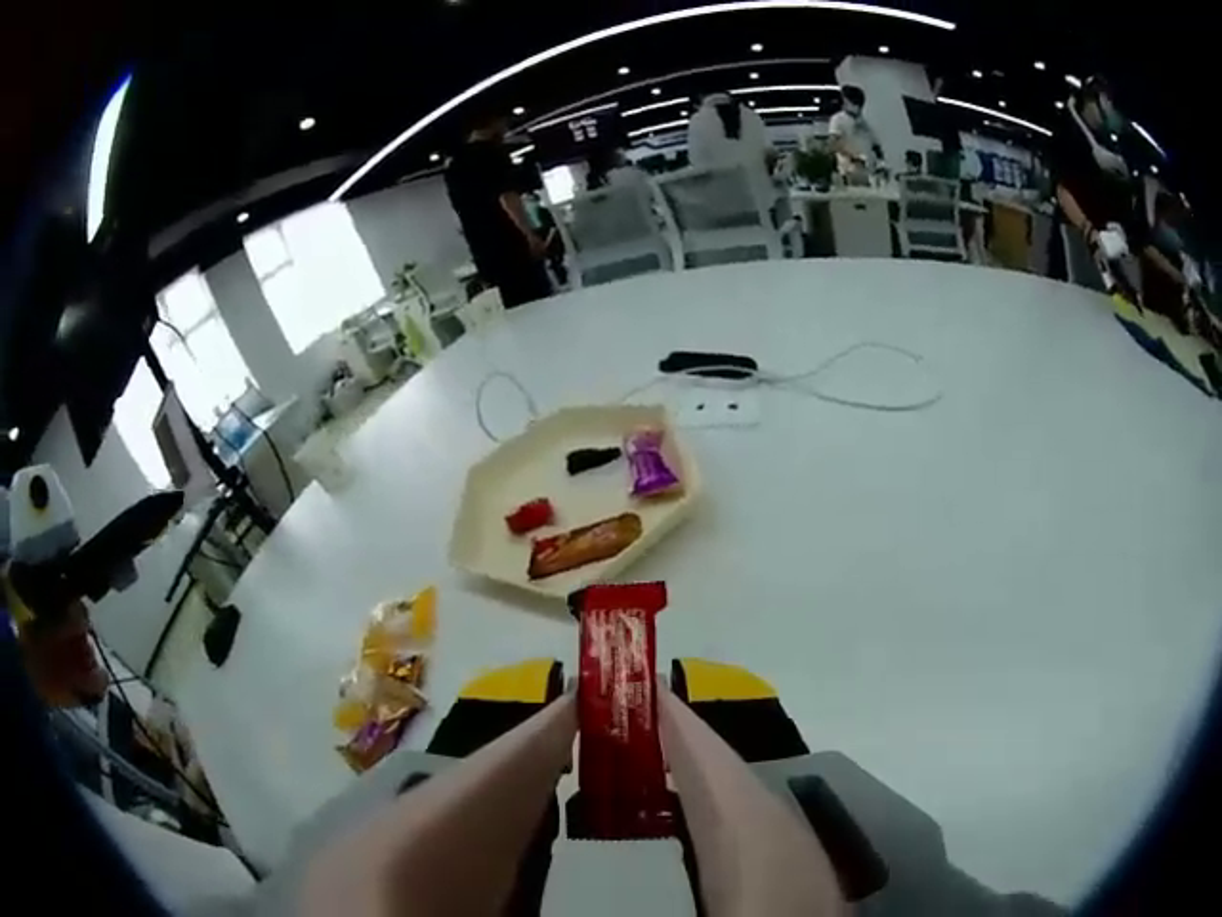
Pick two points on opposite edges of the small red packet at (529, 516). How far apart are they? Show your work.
Physical span ≈ 3.9 cm
Edge pixels: (509, 525), (553, 506)
Span in the image = √((553 − 509)² + (525 − 506)²) = 48 px
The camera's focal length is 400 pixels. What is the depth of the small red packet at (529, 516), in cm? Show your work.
Distance = focal length × physical span / span in the image = 400 × 3.9 / 48 = 32.5 cm
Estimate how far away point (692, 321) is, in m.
0.564
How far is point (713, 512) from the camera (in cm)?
28.4
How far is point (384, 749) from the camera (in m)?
0.189
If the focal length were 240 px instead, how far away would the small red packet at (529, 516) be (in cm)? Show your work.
Distance = focal length × physical span / span in the image = 240 × 3.9 / 48 = 19.5 cm
